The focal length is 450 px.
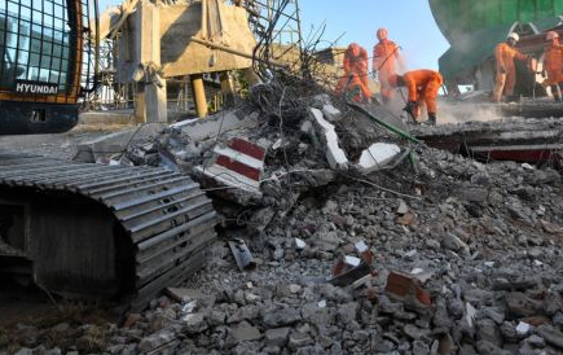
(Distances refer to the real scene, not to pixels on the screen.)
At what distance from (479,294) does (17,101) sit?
288 cm

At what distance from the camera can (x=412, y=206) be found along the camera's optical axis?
4.35 metres

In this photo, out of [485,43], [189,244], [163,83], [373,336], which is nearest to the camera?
[373,336]

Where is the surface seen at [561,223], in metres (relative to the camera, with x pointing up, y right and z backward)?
(-0.46, 2.82, -4.31)

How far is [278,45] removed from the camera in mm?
6915

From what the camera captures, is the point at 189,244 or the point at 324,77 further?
the point at 324,77

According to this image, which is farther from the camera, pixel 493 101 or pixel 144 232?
pixel 493 101

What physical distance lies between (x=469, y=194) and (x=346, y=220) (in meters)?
1.47

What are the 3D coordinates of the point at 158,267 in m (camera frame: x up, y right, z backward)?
(-0.49, -0.68, -2.69)

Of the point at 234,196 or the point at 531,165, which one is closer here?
the point at 234,196

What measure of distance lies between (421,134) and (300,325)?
4493mm

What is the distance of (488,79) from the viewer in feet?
56.1

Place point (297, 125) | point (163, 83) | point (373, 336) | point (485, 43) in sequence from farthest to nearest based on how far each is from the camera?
1. point (485, 43)
2. point (163, 83)
3. point (297, 125)
4. point (373, 336)

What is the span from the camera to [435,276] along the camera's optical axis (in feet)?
8.92

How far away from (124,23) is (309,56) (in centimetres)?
536

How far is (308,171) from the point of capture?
4342 millimetres

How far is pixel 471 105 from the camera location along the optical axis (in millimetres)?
11302

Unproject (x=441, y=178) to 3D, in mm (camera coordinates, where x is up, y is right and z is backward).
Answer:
(-2, 1812, -4884)

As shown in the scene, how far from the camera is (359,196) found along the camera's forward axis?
14.6ft

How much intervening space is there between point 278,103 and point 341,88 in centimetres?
144

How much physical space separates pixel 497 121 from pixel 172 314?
249 inches

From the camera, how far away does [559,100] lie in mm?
10322

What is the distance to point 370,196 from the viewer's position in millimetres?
4459
